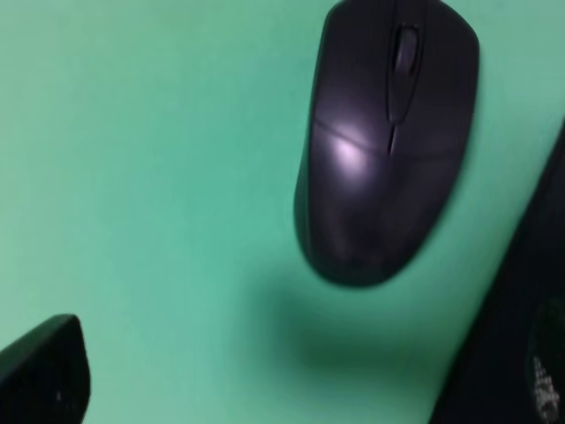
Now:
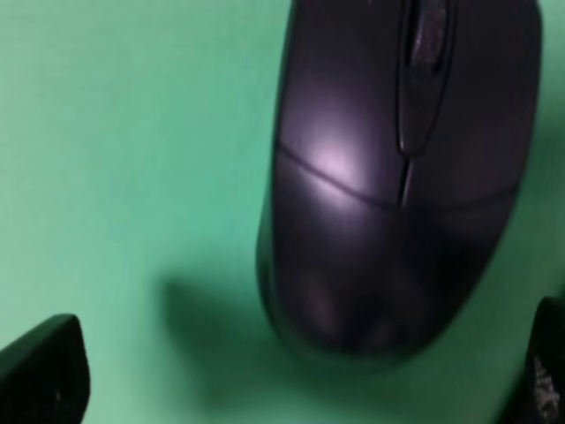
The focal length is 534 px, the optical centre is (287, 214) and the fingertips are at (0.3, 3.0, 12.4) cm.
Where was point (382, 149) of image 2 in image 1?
[378, 120]
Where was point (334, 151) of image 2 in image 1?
[348, 121]
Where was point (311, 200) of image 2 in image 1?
[333, 152]
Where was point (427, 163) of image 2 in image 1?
[406, 128]
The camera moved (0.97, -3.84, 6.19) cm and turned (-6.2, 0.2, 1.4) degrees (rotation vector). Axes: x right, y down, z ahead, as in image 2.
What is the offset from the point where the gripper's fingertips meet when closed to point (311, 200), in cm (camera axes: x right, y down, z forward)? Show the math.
In image 1: (333, 152)
Lens distortion: small
With the camera's turn undone = (333, 152) rotated by (6.2, -0.2, -1.4) degrees = (330, 91)
Disparity in y = 91 - 200 = -109 px
Pixels from centre = 91 - 214 = -123 px
Depth = (focal length × move down - pixels from centre × move ahead) / disparity = (534 × (-3.84) - (-123) × 6.19) / (-109) = (-2050.56 - (-761.37)) / (-109) = -1289.19 / (-109) = 11.8 cm
Right of the camera = (x - centre x) × depth / focal length = (311 - 287) × 11.8 / 534 = 0.5 cm
Down from the camera = (y - centre y) × depth / focal length = (200 - 214) × 11.8 / 534 = -0.3 cm
From the fingertips = (right, down, depth) - fingertips = (0.5, -0.3, 11.8) - (0.3, 3.0, 12.4) = (0.2, -3.3, -0.6) cm
Between the fingers? no
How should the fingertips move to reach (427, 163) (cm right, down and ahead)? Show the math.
In image 1: (406, 128)
Lens distortion: small
With the camera's turn undone = (406, 128) rotated by (6.2, -0.2, -1.4) degrees = (404, 65)
Disparity in y = 65 - 163 = -98 px
Pixels from centre = 65 - 214 = -149 px
Depth = (focal length × move down - pixels from centre × move ahead) / disparity = (534 × (-3.84) - (-149) × 6.19) / (-98) = (-2050.56 - (-922.31)) / (-98) = -1128.25 / (-98) = 11.5 cm
Right of the camera = (x - centre x) × depth / focal length = (427 - 287) × 11.5 / 534 = 3.0 cm
Down from the camera = (y - centre y) × depth / focal length = (163 - 214) × 11.5 / 534 = -1.1 cm
From the fingertips = (right, down, depth) - fingertips = (3.0, -1.1, 11.5) - (0.3, 3.0, 12.4) = (2.7, -4.1, -0.9) cm
Between the fingers? no
